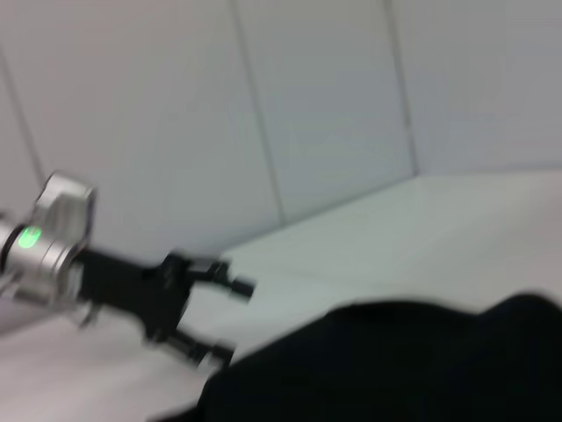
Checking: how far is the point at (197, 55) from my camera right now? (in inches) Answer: 34.5 in, roughly.
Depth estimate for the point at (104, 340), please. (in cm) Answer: It's roughly 60.4 cm from the lens.
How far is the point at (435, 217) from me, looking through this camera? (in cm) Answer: Estimated at 84.4 cm.
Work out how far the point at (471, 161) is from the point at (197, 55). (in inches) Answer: Looks like 23.6 in.
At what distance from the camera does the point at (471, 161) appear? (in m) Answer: Roughly 1.111 m.
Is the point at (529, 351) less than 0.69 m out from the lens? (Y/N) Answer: Y
